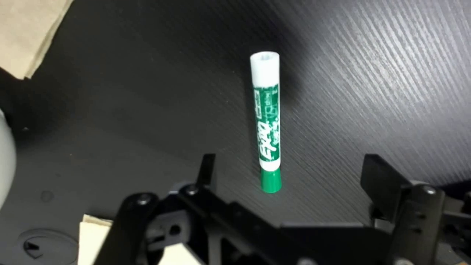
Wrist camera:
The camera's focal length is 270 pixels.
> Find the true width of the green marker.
1.7 centimeters, roughly.
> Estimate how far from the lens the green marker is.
Roughly 18.7 centimeters.
